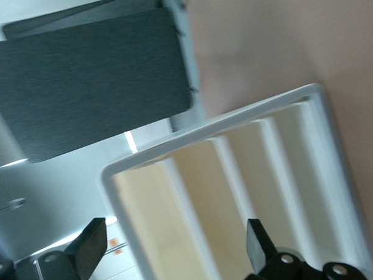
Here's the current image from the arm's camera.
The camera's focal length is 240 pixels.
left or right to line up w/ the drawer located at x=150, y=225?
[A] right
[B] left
[B] left
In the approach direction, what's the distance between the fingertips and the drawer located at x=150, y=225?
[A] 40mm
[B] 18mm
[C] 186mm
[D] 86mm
[D] 86mm
